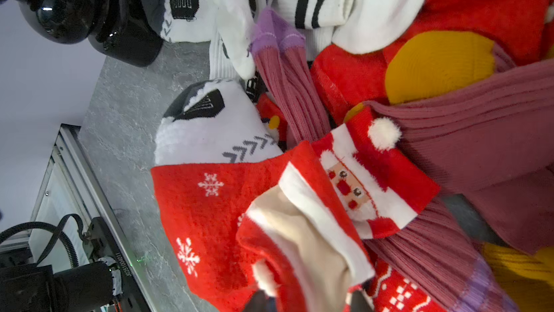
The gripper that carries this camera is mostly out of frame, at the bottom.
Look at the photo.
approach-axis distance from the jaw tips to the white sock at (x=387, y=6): 10.0 centimetres.
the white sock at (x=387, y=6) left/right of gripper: Right.
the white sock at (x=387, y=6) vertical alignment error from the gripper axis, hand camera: 11.4 centimetres up.
